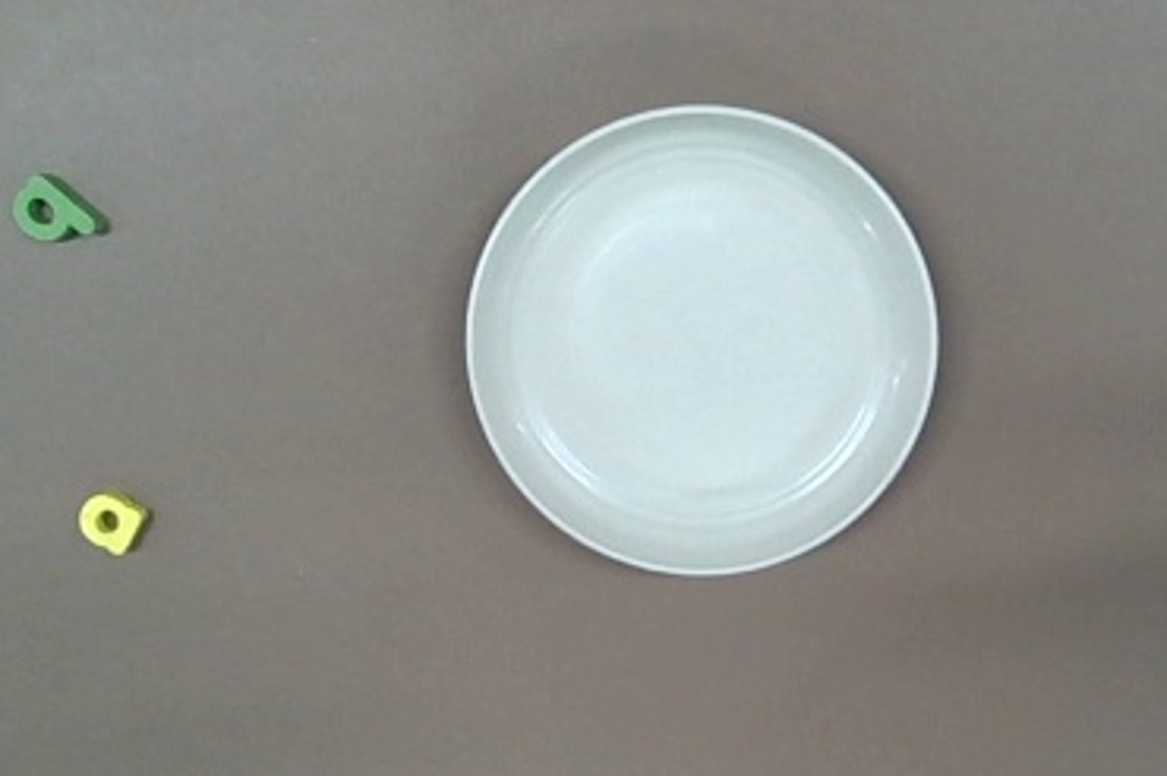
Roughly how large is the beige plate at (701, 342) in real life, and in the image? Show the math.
Actual span ~ 19.9 cm
Edges: (465, 342), (938, 342)
Span in pixels = 938 - 465 = 473 px
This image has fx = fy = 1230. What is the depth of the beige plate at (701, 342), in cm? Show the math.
Distance from the camera = focal length * actual span / span in pixels = 1230 * 19.9 / 473 = 51.7 cm
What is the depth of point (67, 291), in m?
0.531
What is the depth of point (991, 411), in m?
0.543
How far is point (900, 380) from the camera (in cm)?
52.5
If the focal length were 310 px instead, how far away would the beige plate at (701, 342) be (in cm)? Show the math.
Distance from the camera = focal length * actual span / span in pixels = 310 * 19.9 / 473 = 13.0 cm
